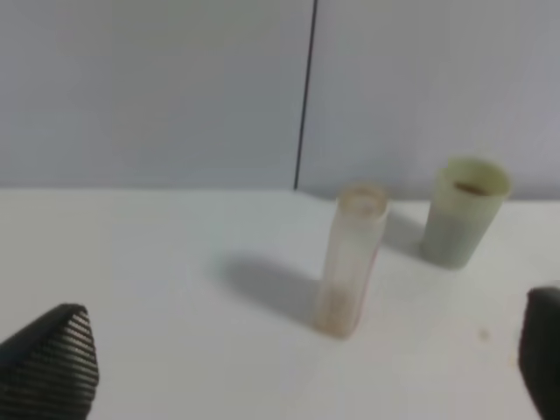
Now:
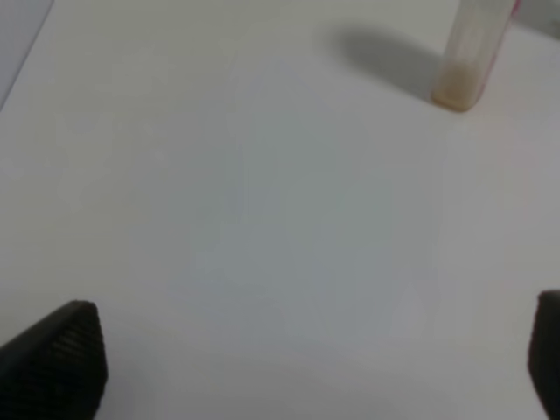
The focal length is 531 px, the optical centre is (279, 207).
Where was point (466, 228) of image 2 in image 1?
out of view
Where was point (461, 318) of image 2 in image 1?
out of view
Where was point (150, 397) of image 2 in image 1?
out of view
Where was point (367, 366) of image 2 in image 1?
out of view
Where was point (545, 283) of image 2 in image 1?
out of view
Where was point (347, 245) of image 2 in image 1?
out of view
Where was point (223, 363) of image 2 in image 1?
out of view
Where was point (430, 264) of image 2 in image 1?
out of view
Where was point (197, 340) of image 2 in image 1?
out of view
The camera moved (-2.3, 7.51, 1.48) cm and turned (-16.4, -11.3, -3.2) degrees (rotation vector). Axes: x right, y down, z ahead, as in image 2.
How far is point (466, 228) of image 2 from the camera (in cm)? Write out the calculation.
Same point in image 1: out of view, so can't triangulate
Depth by eye ≈ 33.7 cm
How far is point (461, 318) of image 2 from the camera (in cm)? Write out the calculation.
Same point in image 1: out of view, so can't triangulate
Depth by eye ≈ 29.6 cm
